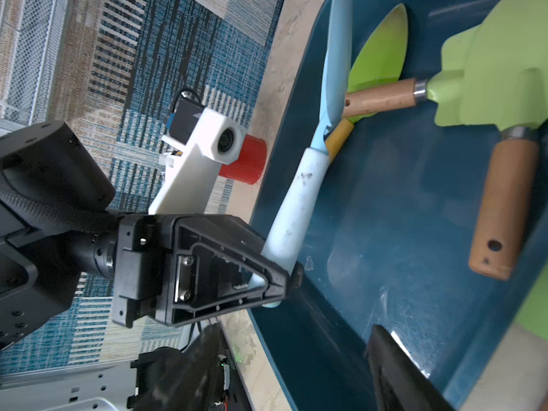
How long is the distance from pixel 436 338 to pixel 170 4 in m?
0.686

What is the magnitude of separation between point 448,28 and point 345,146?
137 millimetres

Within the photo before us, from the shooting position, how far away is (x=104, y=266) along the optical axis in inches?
8.03

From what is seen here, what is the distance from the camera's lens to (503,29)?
15.3 cm

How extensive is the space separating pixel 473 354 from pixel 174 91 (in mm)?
641

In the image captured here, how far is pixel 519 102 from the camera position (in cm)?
14.7

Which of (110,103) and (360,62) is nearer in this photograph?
(360,62)

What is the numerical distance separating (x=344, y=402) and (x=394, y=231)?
14.3 centimetres

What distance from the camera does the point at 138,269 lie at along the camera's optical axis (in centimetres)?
15.7

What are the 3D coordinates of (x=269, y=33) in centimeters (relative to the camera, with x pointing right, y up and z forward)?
(-0.9, 41.2, 61.7)

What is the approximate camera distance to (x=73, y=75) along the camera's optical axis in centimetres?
49.3

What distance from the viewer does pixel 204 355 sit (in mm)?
80

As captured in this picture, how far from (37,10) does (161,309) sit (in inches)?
21.73

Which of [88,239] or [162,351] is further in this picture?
[162,351]

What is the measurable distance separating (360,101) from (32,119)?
0.558 meters

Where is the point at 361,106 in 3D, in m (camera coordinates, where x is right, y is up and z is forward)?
(0.089, 0.093, 0.235)

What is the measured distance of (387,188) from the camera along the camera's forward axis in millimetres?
231

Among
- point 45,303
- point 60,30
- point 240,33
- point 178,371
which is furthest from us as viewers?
point 240,33

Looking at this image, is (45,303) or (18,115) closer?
(45,303)

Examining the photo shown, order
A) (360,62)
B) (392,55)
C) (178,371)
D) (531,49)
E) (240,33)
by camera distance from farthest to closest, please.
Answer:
(240,33) > (360,62) > (392,55) > (531,49) > (178,371)

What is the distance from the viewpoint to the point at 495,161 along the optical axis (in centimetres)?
14.5

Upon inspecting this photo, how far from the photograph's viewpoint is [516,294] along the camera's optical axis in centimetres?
9.4

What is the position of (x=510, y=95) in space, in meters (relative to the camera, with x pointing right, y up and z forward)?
(0.163, 0.071, 0.151)
